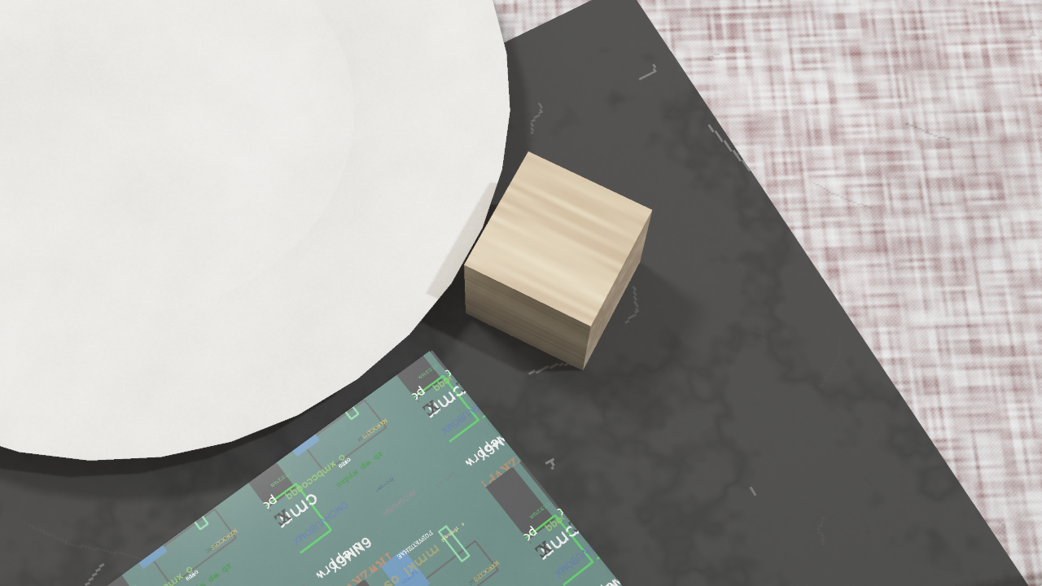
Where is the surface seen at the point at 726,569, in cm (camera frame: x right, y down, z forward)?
(6.3, 8.4, 50.3)

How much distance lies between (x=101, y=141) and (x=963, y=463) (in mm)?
298

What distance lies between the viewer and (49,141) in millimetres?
545

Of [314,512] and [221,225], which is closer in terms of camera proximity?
[314,512]

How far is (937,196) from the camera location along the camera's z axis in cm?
55.0

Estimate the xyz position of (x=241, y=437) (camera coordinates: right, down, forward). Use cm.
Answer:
(-8.4, 4.4, 49.7)

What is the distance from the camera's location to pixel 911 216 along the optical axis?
54.7 cm

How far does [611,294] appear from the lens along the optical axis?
500mm

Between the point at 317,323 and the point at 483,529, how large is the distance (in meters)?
0.085

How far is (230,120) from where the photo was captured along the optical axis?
1.802 feet

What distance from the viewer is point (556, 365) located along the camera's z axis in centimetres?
52.5

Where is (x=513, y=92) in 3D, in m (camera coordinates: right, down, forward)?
(-0.003, -0.068, 0.559)

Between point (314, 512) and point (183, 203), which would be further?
point (183, 203)

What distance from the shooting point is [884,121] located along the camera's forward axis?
55.9 cm

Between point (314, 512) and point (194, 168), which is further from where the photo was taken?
point (194, 168)

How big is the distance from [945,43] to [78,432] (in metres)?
0.317

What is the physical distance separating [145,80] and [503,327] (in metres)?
0.149

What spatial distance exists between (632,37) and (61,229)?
202 mm

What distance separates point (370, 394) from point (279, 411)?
0.028 meters

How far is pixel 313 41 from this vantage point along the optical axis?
0.560 m

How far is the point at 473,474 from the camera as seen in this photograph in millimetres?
491
